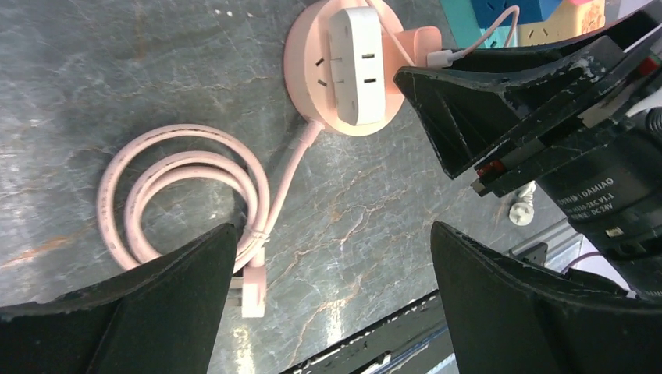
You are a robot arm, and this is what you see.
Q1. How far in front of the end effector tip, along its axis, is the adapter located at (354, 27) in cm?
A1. 9.6 cm.

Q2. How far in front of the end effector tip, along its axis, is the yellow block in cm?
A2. 23.4 cm.

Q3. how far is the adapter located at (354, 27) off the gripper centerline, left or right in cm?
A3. 1.2 cm right.

